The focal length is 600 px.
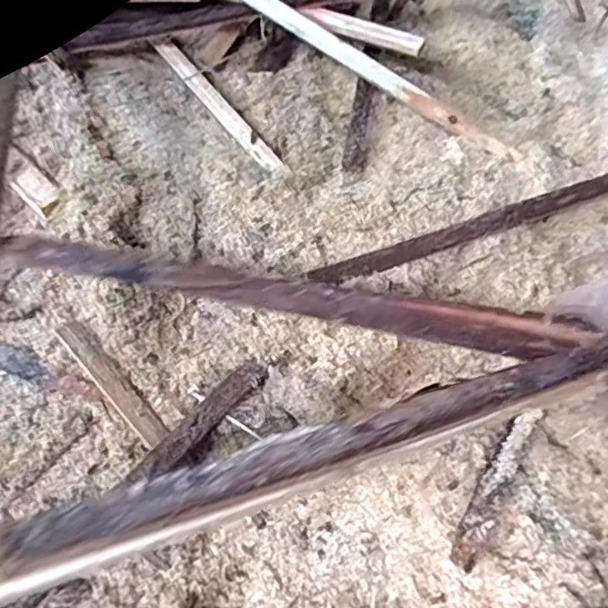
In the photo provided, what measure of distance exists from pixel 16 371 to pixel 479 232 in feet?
1.25

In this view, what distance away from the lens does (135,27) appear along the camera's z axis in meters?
0.57

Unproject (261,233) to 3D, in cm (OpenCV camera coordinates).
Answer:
(-3.4, -5.6, 47.6)

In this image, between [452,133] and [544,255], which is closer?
[544,255]

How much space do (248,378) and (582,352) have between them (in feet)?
0.73

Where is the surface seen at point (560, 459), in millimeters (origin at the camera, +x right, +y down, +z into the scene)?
(174, 105, 404)

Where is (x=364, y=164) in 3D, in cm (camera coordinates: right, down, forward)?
(5.5, -12.7, 54.4)

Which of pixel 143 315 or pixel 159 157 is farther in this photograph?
pixel 159 157

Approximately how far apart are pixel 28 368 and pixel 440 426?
334mm

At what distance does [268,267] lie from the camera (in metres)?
0.46

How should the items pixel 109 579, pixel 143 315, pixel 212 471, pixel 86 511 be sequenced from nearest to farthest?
pixel 86 511, pixel 212 471, pixel 109 579, pixel 143 315

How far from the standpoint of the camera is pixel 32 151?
21.50 inches

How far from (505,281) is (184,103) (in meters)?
0.34

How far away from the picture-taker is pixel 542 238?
500mm

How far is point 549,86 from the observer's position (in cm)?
57.3

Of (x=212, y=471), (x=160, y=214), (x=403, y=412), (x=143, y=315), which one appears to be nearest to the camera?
(x=212, y=471)

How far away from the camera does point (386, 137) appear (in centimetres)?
56.1

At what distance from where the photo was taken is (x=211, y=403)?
0.43 metres

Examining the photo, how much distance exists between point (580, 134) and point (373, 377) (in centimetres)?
32.6

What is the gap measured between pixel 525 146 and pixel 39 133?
0.45 meters

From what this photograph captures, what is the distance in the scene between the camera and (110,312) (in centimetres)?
44.4

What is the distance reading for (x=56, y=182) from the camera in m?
0.53

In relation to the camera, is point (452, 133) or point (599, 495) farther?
point (452, 133)
